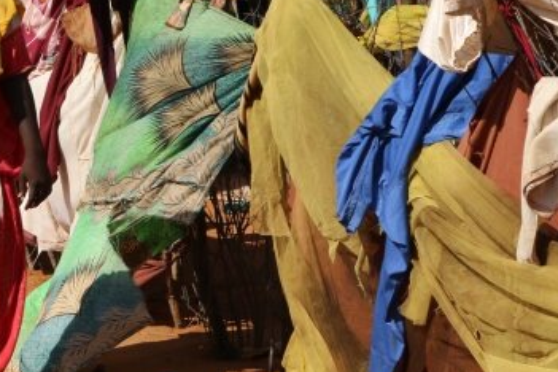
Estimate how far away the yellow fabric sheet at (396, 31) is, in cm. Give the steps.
Edges: (364, 33), (421, 33)
Real span ≈ 16.5 cm
Apparent span = 421 − 364 = 57 px
Focal length ≈ 1650 px
Distance = focal length × real span ÷ apparent span = 1650 × 16.5 ÷ 57 = 477.6 cm
